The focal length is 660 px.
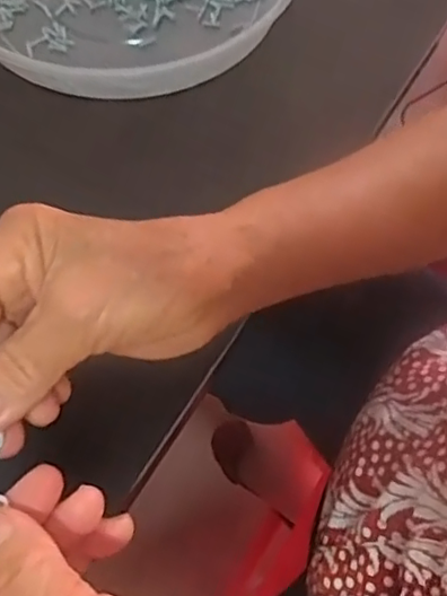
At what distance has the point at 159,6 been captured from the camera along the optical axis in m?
0.435

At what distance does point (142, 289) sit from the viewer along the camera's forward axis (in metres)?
0.232

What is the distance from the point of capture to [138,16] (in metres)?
0.433

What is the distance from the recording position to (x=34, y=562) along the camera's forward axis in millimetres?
212

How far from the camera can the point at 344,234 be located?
280 mm

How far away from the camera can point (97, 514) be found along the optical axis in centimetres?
24.7

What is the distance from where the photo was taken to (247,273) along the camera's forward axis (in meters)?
0.255

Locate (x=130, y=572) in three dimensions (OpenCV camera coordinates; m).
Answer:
(-0.117, 0.348, 0.879)

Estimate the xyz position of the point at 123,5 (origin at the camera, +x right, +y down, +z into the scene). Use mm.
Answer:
(-67, -200, 438)

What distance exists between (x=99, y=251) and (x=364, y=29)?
664 millimetres

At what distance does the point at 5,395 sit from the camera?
23.8cm

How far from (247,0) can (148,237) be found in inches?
10.89

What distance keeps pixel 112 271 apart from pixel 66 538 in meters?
0.096

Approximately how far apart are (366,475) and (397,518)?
0.038 m

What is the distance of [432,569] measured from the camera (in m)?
0.297

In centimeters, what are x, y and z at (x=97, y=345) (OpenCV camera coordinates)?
(-4.3, 1.6, 23.5)
